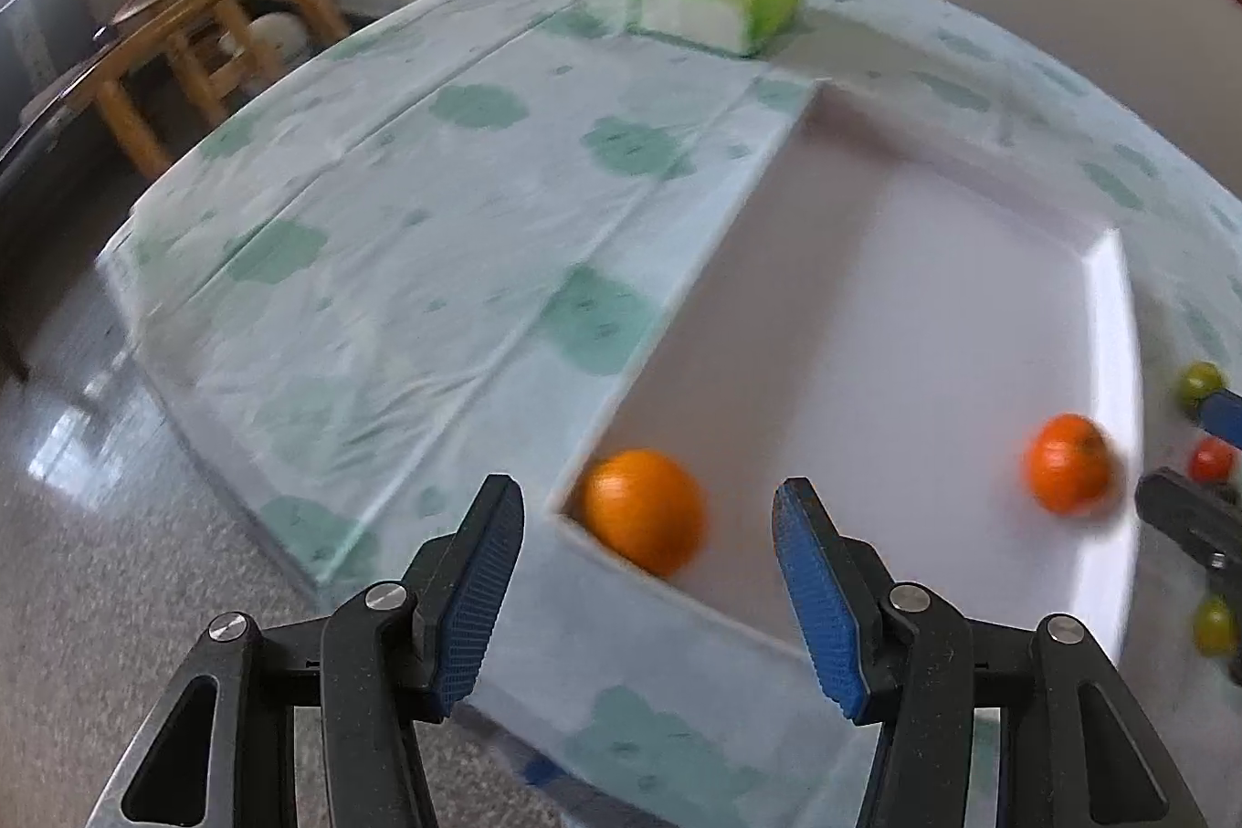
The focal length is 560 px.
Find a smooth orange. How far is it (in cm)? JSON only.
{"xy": [639, 499], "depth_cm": 15.5}
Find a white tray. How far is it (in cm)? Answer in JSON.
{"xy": [903, 302], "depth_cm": 23.8}
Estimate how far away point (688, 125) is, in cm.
30.6
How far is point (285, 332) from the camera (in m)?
0.218
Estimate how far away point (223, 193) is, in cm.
26.8
